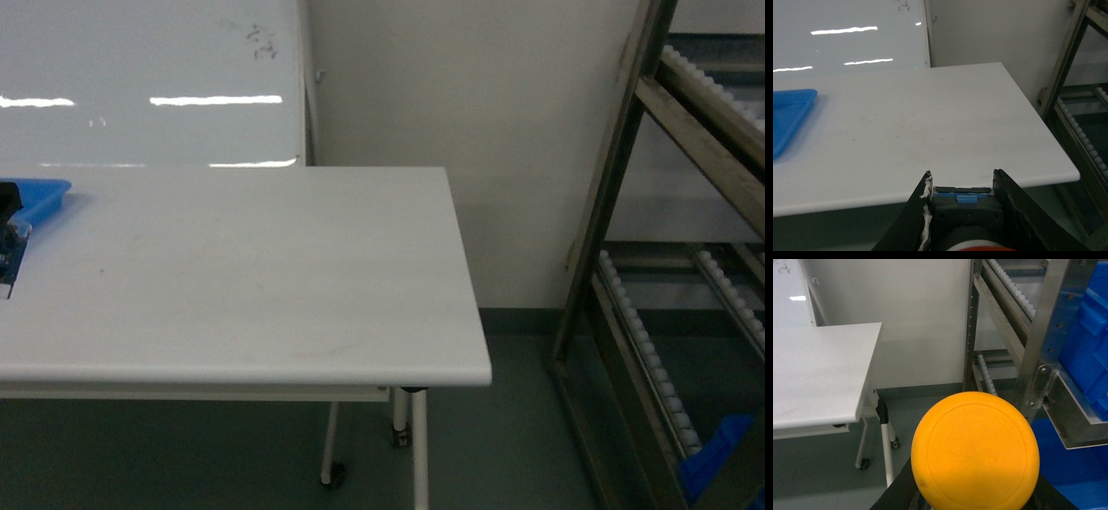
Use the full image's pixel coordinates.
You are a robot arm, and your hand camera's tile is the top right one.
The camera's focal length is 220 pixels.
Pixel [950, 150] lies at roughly 47.7 cm from the camera.
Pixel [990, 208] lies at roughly 8.2 cm from the camera.
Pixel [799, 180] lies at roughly 43.4 cm from the camera.
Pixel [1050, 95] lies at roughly 113.4 cm from the camera.
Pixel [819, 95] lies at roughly 66.3 cm from the camera.
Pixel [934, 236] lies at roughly 8.0 cm from the camera.
